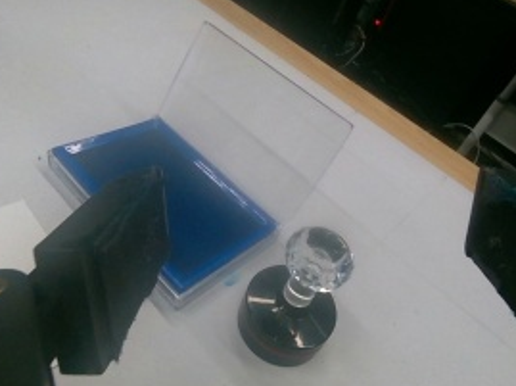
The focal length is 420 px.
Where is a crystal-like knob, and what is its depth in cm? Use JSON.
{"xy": [317, 250], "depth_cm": 20.1}
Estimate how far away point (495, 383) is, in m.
0.260
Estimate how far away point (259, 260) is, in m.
0.274
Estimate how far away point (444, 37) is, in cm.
178.4
